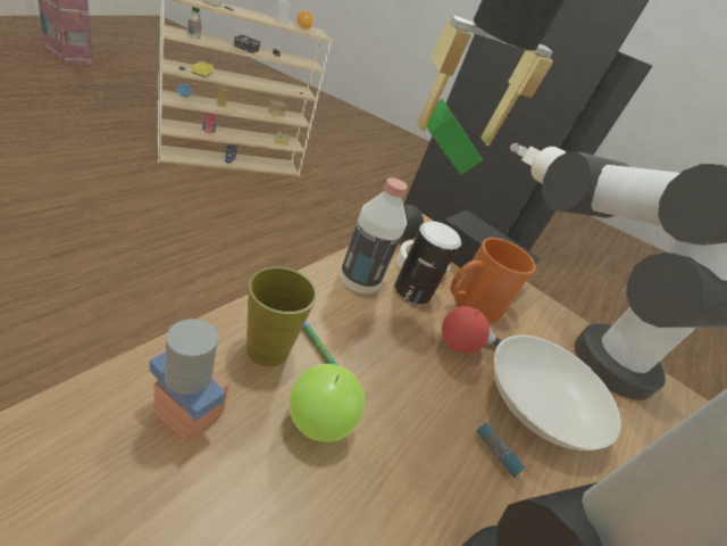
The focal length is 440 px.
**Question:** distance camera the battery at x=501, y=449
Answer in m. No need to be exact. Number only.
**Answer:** 0.51

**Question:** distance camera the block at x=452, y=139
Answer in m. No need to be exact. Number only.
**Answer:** 0.48

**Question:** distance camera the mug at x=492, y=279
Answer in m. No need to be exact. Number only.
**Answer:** 0.67

